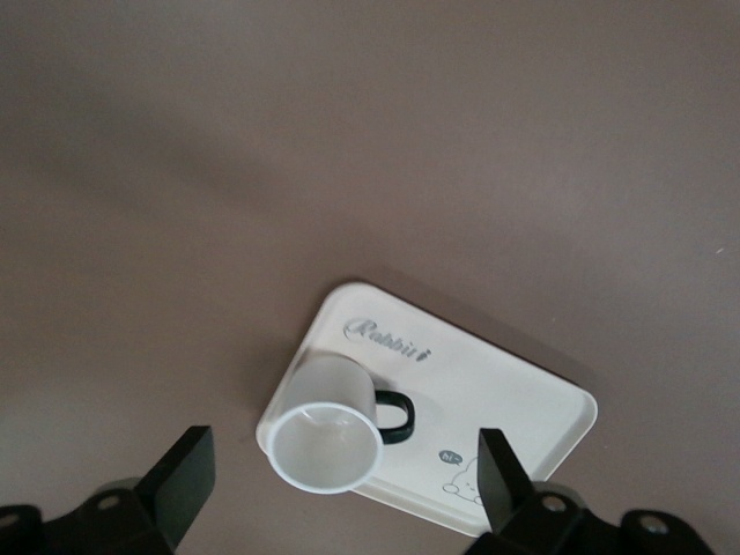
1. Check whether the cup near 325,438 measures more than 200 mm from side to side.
nope
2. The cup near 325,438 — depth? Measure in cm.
42.9 cm from the camera.
